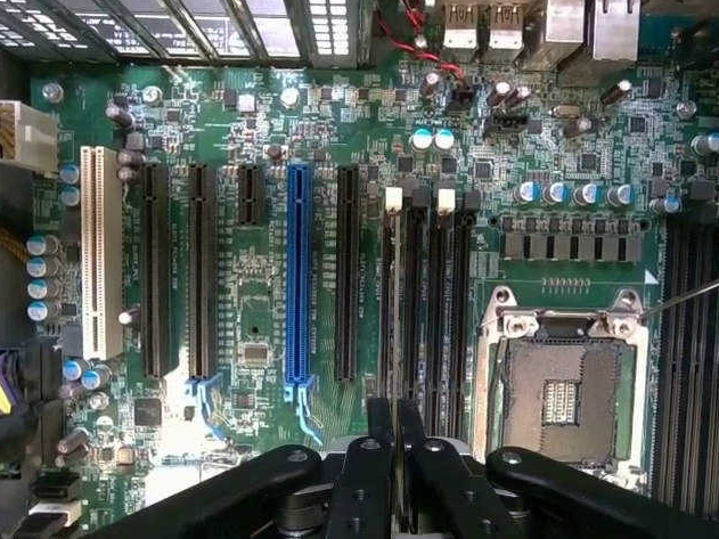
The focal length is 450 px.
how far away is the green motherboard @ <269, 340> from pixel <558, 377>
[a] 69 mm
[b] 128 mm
[b] 128 mm
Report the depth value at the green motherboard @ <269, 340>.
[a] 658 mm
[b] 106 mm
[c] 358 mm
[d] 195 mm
[d] 195 mm
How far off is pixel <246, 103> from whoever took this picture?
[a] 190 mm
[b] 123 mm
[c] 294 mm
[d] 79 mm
[a] 190 mm
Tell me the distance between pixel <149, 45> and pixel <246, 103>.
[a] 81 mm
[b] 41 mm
[b] 41 mm
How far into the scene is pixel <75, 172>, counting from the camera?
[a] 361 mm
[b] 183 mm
[b] 183 mm
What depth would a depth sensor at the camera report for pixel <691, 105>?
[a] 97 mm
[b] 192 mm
[b] 192 mm
